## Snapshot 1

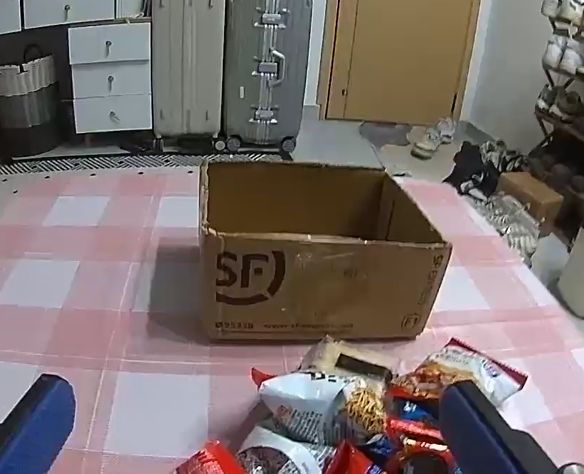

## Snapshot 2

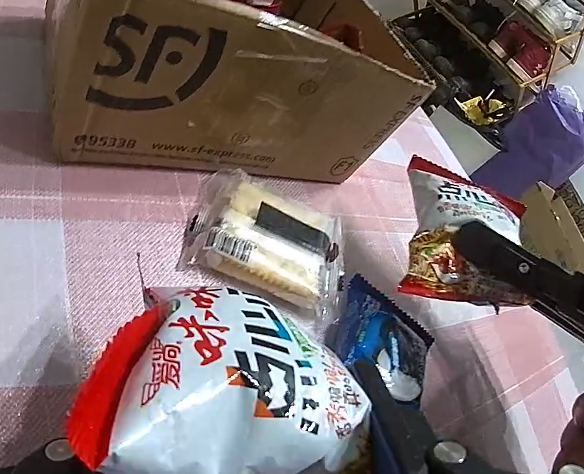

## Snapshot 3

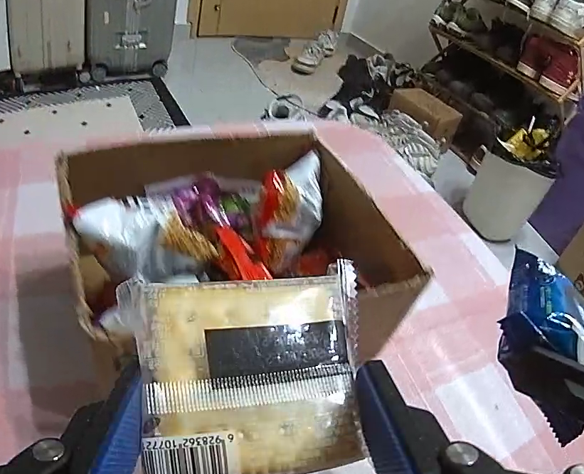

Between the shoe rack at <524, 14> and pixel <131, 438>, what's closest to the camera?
pixel <131, 438>

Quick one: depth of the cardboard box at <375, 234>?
Close to 0.30 m.

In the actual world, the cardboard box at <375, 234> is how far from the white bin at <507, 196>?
roughly 1.14 m

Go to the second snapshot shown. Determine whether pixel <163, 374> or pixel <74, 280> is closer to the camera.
I'd say pixel <163, 374>.

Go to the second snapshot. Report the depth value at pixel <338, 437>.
Approximately 0.09 m.

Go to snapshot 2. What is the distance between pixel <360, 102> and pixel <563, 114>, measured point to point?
~1.43 m

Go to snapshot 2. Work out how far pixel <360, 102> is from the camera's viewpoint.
Pixel <360, 102> sits about 0.23 m away.

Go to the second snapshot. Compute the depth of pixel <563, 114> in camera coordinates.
It's 1.28 m away.

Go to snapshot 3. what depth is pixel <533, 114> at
The camera is 1.49 m from pixel <533, 114>.

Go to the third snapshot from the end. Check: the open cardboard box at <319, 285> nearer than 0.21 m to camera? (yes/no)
No

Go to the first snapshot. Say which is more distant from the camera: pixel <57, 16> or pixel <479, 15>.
Pixel <479, 15>, it's more distant.

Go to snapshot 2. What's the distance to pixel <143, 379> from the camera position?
Somewhere near 0.08 m.

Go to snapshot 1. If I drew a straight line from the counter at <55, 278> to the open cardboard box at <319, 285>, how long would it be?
Around 0.29 m, point to point.

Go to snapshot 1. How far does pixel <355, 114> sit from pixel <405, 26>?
0.62 m

